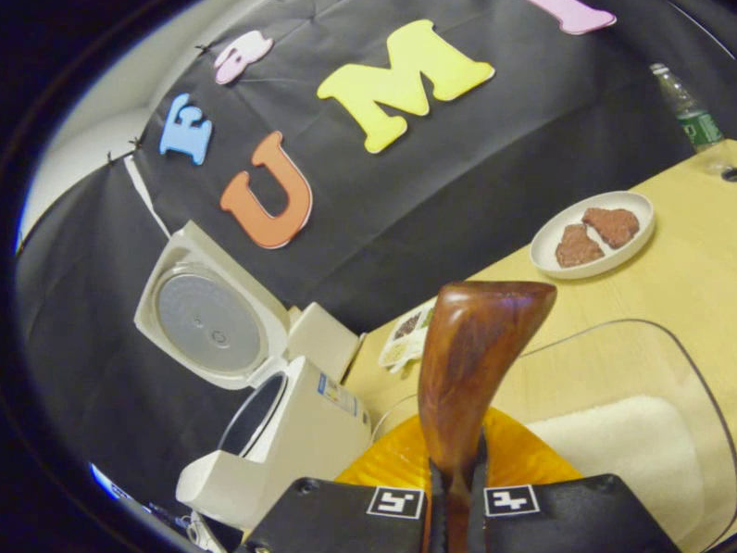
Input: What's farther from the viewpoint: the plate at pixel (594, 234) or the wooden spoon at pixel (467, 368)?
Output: Probably the plate.
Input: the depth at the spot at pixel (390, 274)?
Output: 0.750 m.
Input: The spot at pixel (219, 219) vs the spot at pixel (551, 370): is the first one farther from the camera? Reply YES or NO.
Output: YES
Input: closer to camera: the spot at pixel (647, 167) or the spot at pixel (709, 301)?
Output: The spot at pixel (709, 301) sits closer.
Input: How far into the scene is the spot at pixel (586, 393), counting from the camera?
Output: Approximately 0.181 m.
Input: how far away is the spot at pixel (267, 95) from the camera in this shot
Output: Roughly 0.664 m.
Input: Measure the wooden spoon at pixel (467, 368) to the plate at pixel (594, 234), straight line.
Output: Somewhere around 0.422 m.
